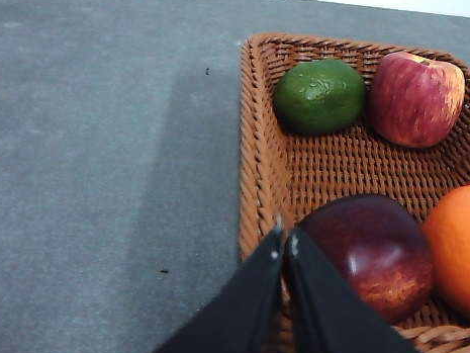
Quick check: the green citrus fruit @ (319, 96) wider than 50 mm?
Yes.
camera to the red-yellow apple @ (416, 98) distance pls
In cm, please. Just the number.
33.3
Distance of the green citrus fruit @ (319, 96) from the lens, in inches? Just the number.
13.2
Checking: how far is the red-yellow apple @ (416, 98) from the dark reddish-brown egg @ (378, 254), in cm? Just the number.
16.6
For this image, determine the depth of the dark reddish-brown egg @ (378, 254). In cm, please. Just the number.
19.5
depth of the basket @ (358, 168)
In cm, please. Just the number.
34.1
